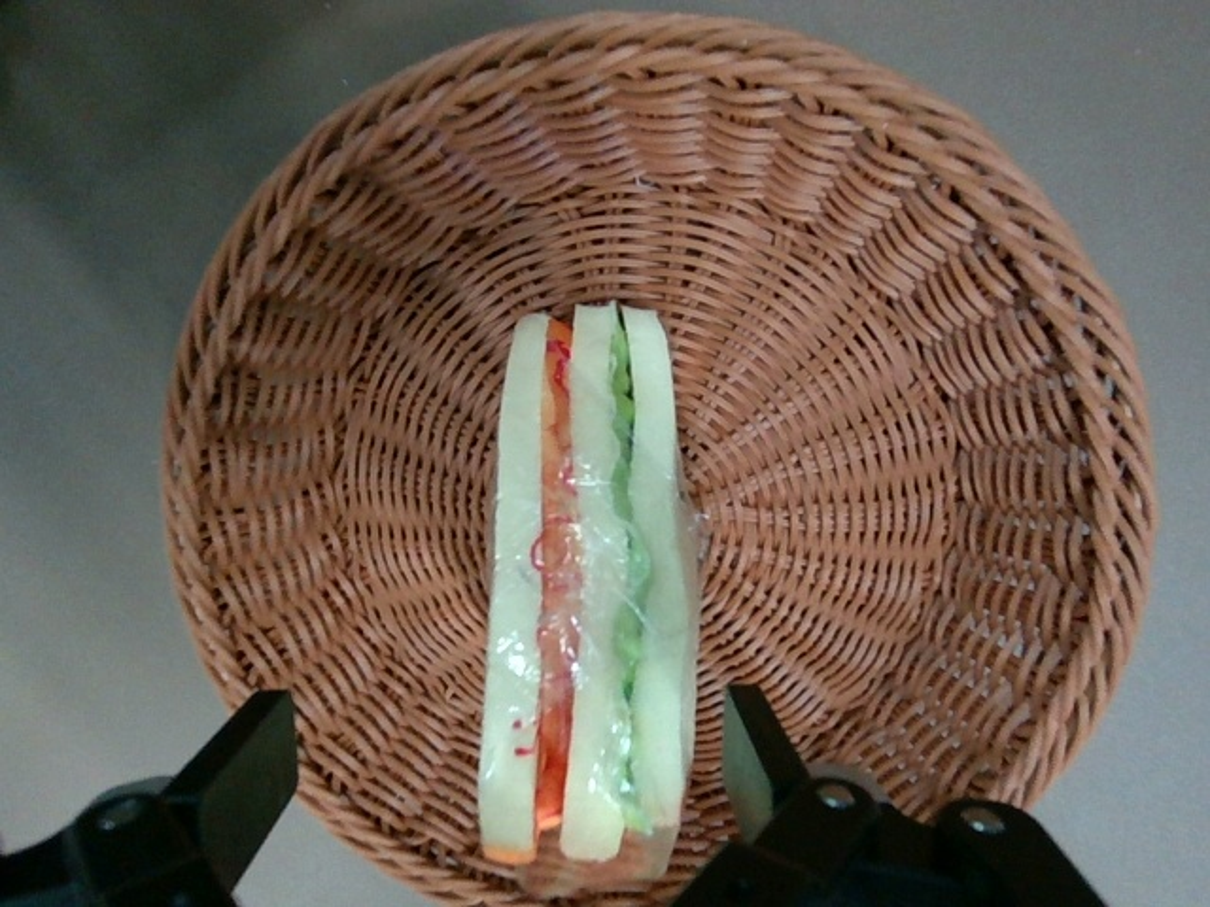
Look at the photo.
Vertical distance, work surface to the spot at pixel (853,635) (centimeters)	1.7
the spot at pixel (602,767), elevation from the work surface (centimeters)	12.3
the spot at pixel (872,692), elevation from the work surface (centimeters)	1.7
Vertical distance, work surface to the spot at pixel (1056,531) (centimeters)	4.8
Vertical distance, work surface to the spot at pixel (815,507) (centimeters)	1.9
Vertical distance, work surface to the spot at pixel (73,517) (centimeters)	0.0
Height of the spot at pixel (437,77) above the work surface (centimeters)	5.6
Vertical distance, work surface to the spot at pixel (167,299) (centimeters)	0.0
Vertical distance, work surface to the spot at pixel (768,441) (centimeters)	2.0
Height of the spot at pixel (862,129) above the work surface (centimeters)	5.1
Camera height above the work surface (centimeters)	26.2
